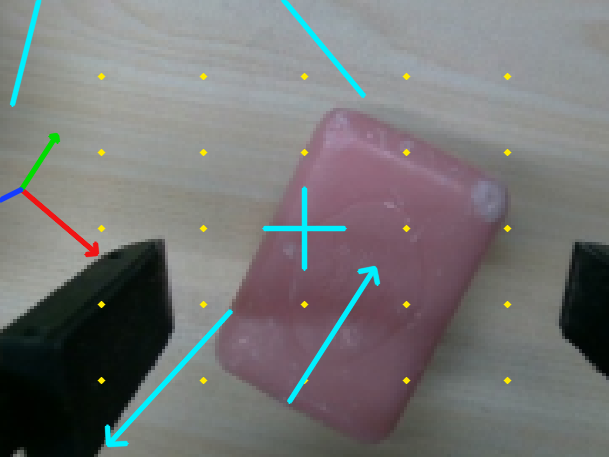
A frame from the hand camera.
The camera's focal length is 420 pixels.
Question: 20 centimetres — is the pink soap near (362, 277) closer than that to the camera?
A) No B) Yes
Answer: B

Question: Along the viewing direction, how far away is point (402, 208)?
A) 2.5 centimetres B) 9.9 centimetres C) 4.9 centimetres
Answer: B

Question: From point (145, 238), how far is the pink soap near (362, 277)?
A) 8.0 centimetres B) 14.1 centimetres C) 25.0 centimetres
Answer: A

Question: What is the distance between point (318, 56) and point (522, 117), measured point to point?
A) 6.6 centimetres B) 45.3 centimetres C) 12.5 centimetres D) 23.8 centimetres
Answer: A

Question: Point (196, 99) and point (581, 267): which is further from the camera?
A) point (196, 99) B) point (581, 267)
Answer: A

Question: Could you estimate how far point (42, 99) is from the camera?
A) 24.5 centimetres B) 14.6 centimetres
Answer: B

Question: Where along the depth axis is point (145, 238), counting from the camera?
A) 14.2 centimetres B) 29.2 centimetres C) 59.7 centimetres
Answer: A

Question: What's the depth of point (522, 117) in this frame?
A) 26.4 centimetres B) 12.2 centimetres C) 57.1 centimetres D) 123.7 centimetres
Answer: B

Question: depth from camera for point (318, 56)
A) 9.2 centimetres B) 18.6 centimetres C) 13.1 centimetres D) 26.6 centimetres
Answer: C

